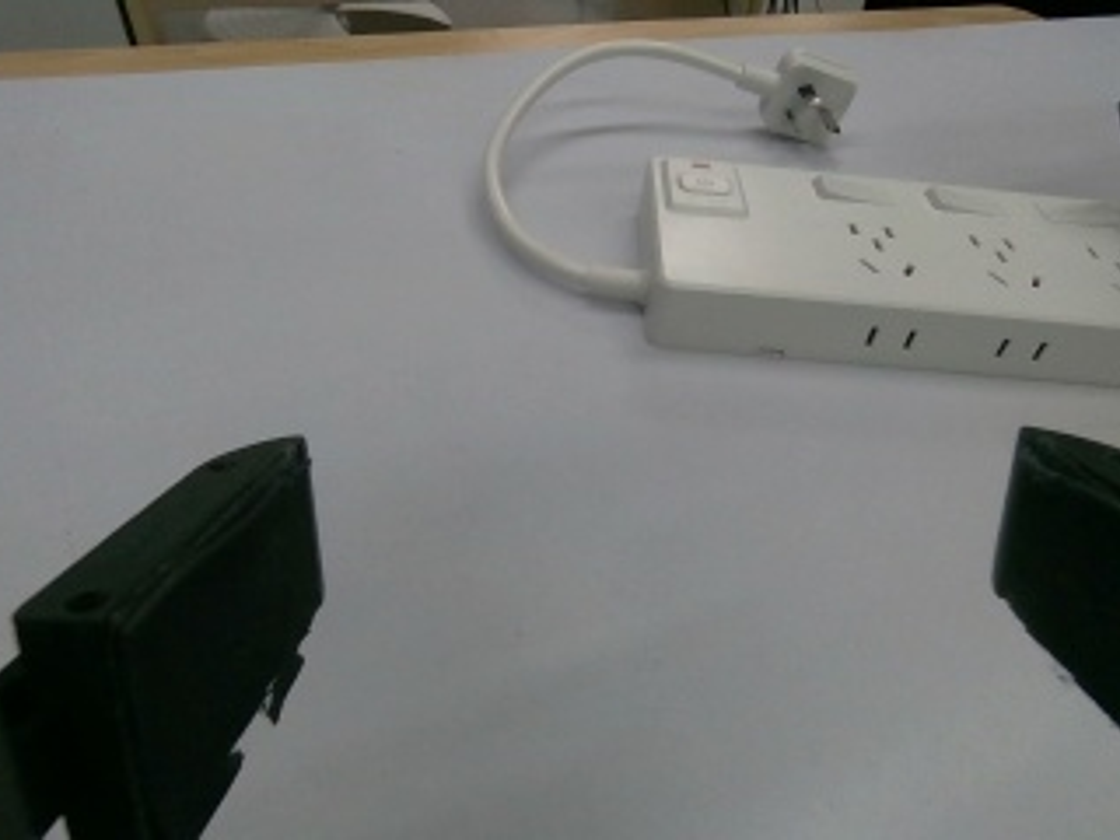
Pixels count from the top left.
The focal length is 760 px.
object width the plug - 3.7 centimeters.
